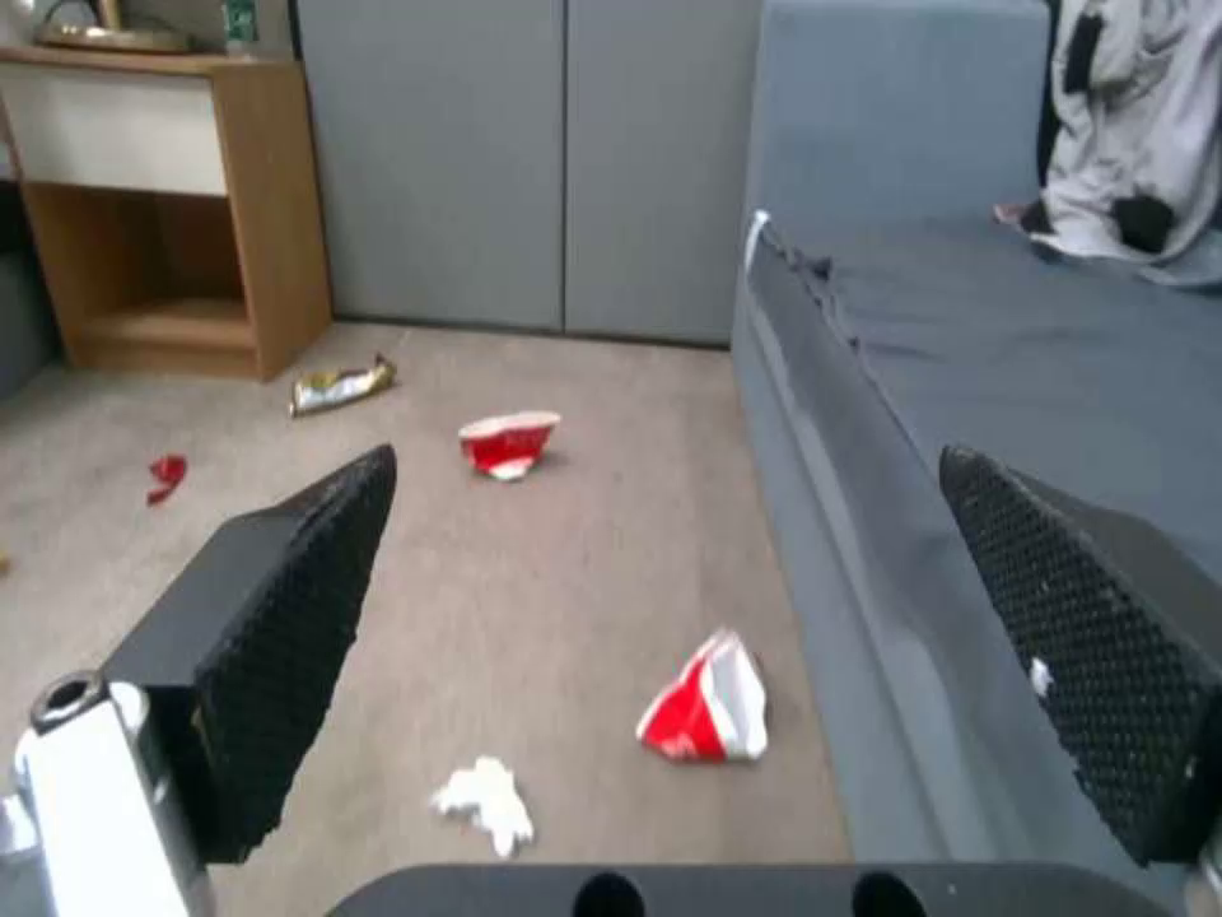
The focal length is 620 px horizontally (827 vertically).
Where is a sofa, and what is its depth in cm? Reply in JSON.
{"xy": [891, 422], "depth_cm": 48.2}
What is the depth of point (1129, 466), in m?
0.427
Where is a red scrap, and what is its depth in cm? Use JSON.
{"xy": [166, 476], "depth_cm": 95.8}
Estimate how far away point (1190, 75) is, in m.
0.847
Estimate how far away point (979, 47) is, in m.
1.067
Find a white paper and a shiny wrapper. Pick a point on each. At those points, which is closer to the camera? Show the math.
White paper: at (486, 800), depth ≈ 56.0 cm
Shiny wrapper: at (340, 383), depth ≈ 118.8 cm
Comparison: 56.0 < 118.8
Closer to the camera: white paper
